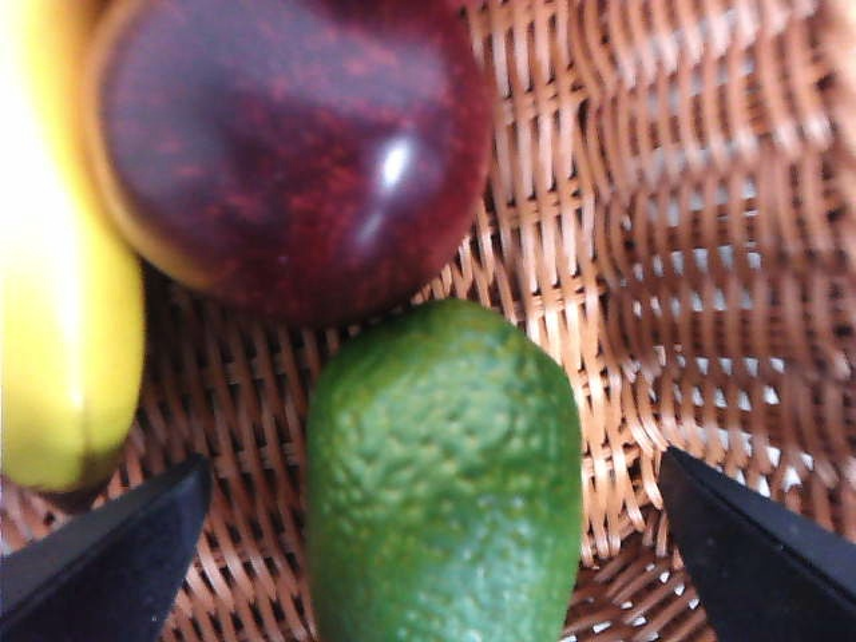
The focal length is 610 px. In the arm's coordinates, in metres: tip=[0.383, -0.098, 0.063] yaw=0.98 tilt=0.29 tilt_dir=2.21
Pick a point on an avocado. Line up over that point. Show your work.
Avocado: at (448, 482)
Going straight down, the gripper lands at: (443, 467)
Error right in the image ≈ -0.002 m
Error up in the image ≈ 0.007 m, ignoring height (the point only appears below the landing spot because of the viewpoint)
Image right, in the arm's axes = (cos(yaw), sin(yaw)) = (cos(0.98), sin(0.98)) = (0.557, 0.830)
Image up, in the arm's axes = (-sin(yaw), cos(yaw)) = (-0.830, 0.557)
Move = error right × image right + error up × image up = -0.002 × (0.557, 0.830) + 0.007 × (-0.830, 0.557) = (-0.007, 0.002) m
Target = tip + move = (0.383, -0.098) + (-0.007, 0.002) = (0.376, -0.096) m
Distance to move = √((-0.007)² + 0.002²) = 0.007 m
Lined up already (within 0.02 m)? 0.007 < 0.02, so yes
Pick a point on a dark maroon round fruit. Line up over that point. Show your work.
Dark maroon round fruit: at (288, 147)
Going straight down, the gripper lands at: (443, 467)
Error right in the image ≈ -0.025 m
Error up in the image ≈ 0.058 m
Image right, in the arm's axes = (cos(yaw), sin(yaw)) = (cos(0.98), sin(0.98)) = (0.557, 0.830)
Image up, in the arm's axes = (-sin(yaw), cos(yaw)) = (-0.830, 0.557)
Move = error right × image right + error up × image up = -0.025 × (0.557, 0.830) + 0.058 × (-0.830, 0.557) = (-0.062, 0.012) m
Target = tip + move = (0.383, -0.098) + (-0.062, 0.012) = (0.321, -0.086) m
Distance to move = √((-0.062)² + 0.012²) = 0.063 m
Lined up already (within 0.02 m)? 0.063 ≥ 0.02, so no
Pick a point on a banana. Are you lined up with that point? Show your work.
Banana: at (60, 268)
Going straight down, the gripper lands at: (443, 467)
Error right in the image ≈ -0.068 m
Error up in the image ≈ 0.041 m
Image right, in the arm's axes = (cos(yaw), sin(yaw)) = (cos(0.98), sin(0.98)) = (0.557, 0.830)
Image up, in the arm's axes = (-sin(yaw), cos(yaw)) = (-0.830, 0.557)
Move = error right × image right + error up × image up = -0.068 × (0.557, 0.830) + 0.041 × (-0.830, 0.557) = (-0.072, -0.034) m
Target = tip + move = (0.383, -0.098) + (-0.072, -0.034) = (0.311, -0.132) m
Distance to move = √((-0.072)² + (-0.034)²) = 0.080 m
Lined up (within 0.02 m)? 0.080 ≥ 0.02, so no
